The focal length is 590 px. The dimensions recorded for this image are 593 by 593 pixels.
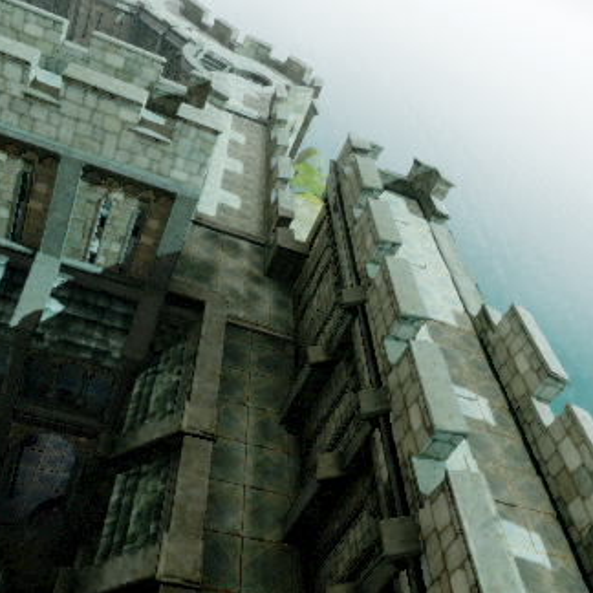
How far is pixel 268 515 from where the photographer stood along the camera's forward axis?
14598 millimetres

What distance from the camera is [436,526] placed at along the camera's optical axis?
361 inches

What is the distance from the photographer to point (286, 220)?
76.2 ft

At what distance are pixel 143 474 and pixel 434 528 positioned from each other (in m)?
8.46

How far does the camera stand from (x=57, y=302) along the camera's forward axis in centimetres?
1790

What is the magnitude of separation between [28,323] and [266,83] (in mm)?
30824

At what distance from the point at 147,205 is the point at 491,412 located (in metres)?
10.6

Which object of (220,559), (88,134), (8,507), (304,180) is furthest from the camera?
(304,180)

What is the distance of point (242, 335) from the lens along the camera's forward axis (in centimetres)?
1921

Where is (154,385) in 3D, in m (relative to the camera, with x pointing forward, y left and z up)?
(17.57, 4.17, -2.53)

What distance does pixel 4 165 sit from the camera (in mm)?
15787

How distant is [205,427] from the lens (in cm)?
1471

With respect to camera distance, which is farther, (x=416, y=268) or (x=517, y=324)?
(x=416, y=268)

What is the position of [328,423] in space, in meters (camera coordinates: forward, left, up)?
(15.10, -0.81, -3.14)

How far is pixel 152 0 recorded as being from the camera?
4651cm

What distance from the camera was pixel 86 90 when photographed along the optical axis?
1441cm

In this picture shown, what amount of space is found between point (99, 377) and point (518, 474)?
15.5 meters

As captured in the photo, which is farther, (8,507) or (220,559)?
(8,507)

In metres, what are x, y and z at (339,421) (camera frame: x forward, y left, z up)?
(14.47, -1.04, -2.96)

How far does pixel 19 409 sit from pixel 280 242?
10337 millimetres

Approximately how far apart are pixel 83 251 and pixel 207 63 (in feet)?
94.1

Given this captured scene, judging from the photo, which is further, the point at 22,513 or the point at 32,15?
the point at 22,513

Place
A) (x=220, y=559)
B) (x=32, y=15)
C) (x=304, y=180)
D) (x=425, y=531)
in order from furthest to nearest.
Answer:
(x=304, y=180)
(x=32, y=15)
(x=220, y=559)
(x=425, y=531)
